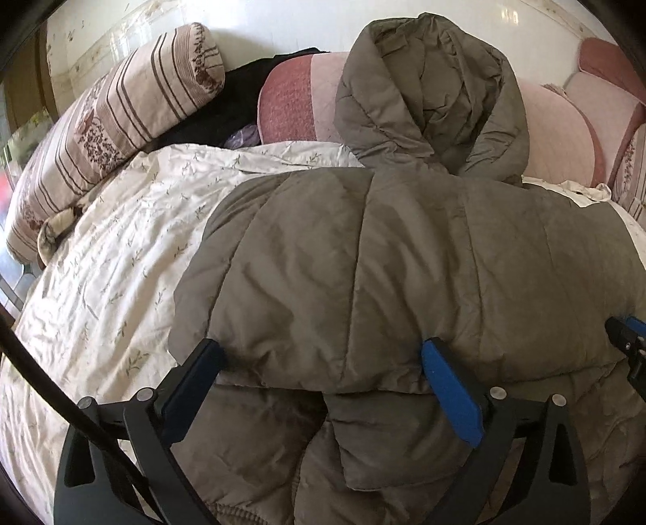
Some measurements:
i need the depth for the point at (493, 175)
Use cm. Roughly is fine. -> 23 cm
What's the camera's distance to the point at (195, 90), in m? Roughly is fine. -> 0.31 m
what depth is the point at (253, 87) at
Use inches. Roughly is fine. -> 15 in
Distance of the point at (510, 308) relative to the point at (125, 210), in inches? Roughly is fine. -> 20 in
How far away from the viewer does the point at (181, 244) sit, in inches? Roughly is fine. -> 10 in
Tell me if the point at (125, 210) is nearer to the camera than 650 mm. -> yes
